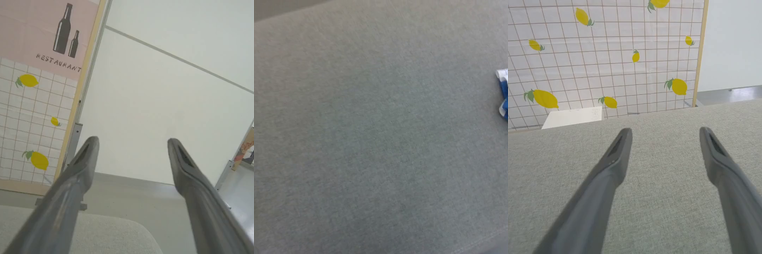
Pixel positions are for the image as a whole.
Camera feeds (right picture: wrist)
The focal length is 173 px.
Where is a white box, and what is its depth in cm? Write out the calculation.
Pixel: (572, 117)
Edge pixels: (545, 120), (602, 112)
Size in the image = √((602 - 545)² + (120 - 112)²) = 58 px
True size ≈ 22.4 cm
Distance from the camera = focal length × true size / size in the image = 173 × 22.4 / 58 = 66.8 cm
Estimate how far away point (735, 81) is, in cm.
111.0
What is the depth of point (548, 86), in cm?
67.7
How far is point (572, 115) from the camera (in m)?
0.721
